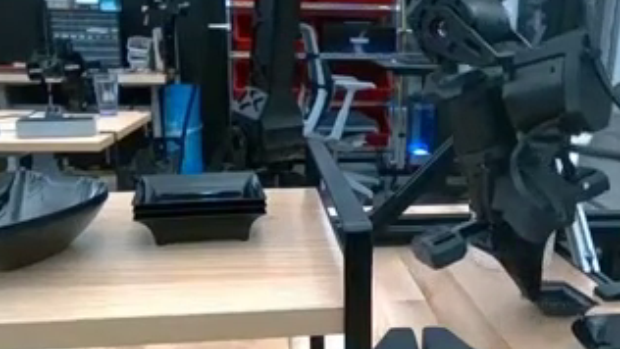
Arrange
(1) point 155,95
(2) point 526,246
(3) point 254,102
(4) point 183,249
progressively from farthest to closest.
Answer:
(1) point 155,95
(3) point 254,102
(2) point 526,246
(4) point 183,249

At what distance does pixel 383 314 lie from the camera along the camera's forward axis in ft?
1.888

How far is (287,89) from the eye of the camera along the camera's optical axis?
71.5cm

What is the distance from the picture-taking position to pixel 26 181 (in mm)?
318

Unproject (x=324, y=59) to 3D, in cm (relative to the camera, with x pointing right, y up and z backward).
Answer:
(9.1, 61.5, -357.9)

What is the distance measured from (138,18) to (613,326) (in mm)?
4030

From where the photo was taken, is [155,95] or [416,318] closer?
[416,318]

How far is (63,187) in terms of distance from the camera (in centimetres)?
31.8

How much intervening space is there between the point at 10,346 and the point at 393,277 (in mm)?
477

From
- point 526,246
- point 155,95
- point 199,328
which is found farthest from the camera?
point 155,95

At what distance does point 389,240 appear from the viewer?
762 mm

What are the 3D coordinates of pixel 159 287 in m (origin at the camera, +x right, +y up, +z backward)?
(-0.061, -0.047, -0.264)

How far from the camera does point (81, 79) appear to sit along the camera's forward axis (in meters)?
2.473

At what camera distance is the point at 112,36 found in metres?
3.983

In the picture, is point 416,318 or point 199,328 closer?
point 199,328

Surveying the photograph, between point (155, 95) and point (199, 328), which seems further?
point (155, 95)

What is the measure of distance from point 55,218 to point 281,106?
448mm

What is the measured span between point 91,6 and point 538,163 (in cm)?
389.1

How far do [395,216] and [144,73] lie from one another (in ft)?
10.425

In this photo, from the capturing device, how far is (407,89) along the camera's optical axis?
3546 mm

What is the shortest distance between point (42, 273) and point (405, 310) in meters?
0.378

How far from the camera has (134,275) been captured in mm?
276

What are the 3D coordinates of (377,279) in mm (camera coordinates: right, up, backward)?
(72, -112, -664)
